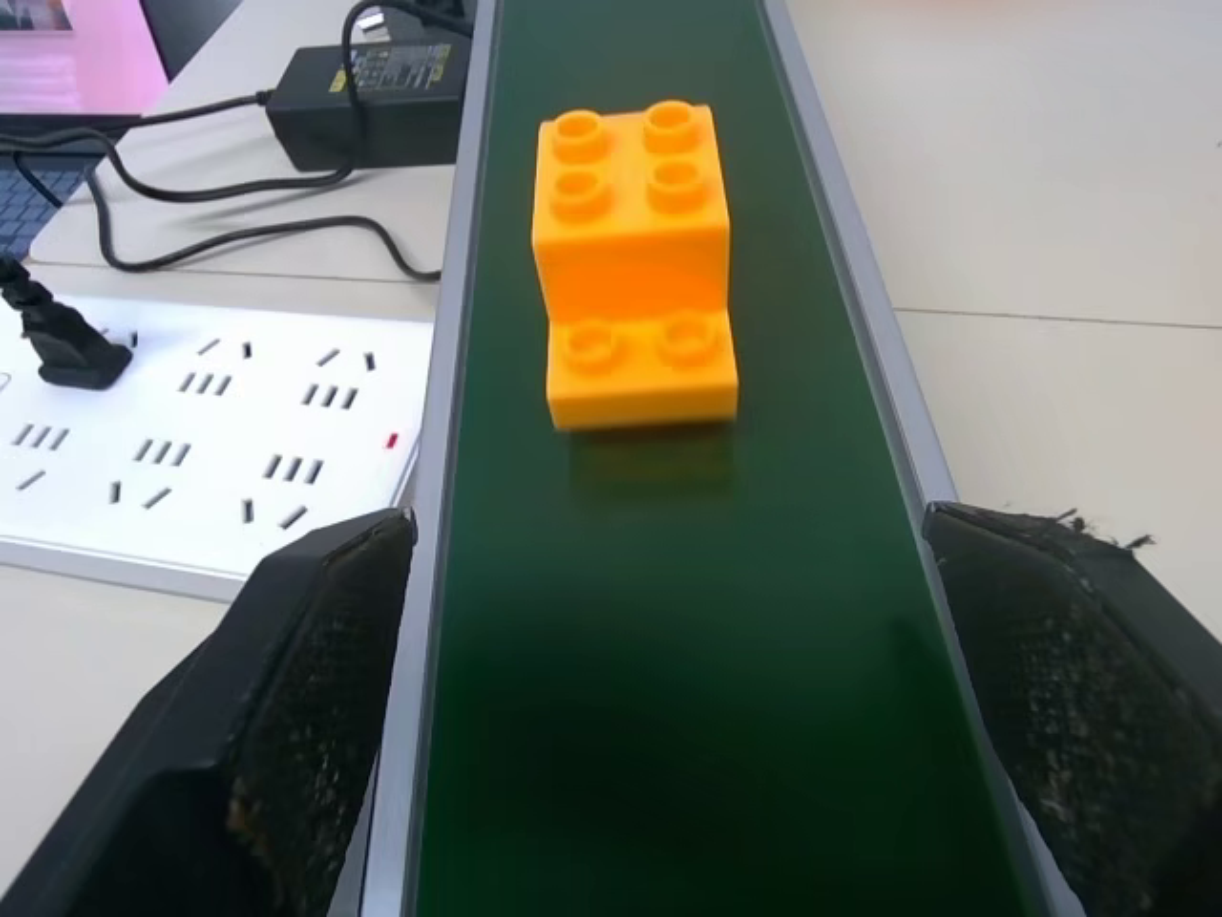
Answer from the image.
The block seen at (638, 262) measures 32 mm across.
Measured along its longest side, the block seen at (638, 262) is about 59 mm.
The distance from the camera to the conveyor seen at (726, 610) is 115 mm.
